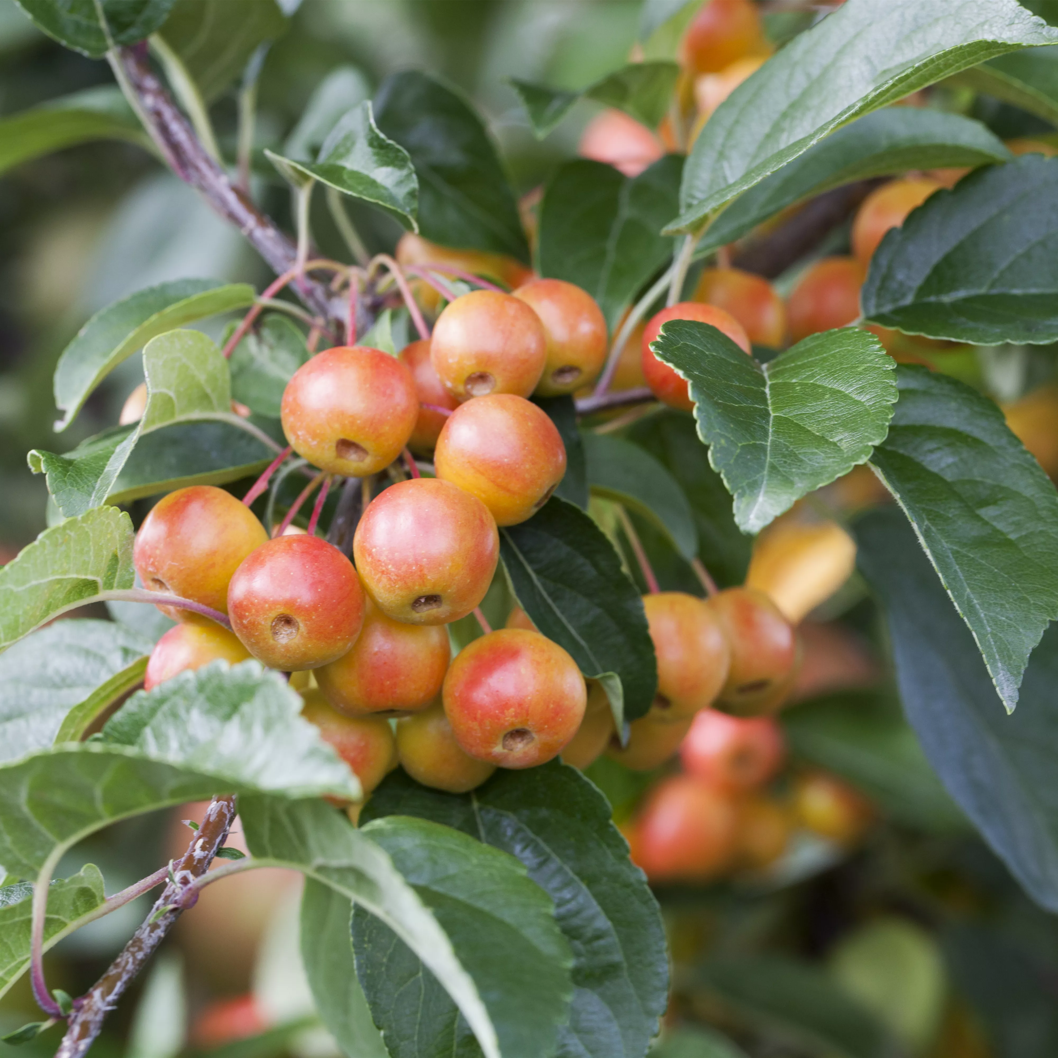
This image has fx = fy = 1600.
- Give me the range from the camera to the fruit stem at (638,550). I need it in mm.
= 329
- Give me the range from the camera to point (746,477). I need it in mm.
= 240
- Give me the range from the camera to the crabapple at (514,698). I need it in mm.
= 259
